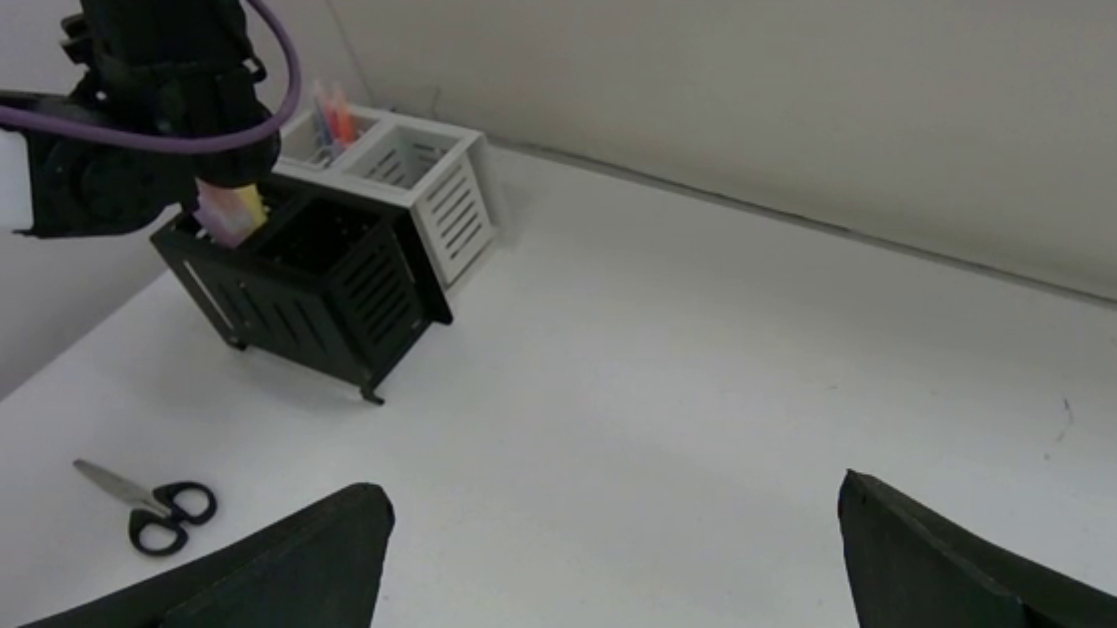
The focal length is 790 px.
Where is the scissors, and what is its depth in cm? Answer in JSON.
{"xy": [154, 509], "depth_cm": 61.0}
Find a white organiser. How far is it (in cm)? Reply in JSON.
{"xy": [399, 158], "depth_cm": 70.5}
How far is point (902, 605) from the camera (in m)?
0.114
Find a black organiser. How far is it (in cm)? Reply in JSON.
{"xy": [332, 290], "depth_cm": 57.2}
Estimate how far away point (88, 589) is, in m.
0.576
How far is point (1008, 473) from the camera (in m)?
0.558
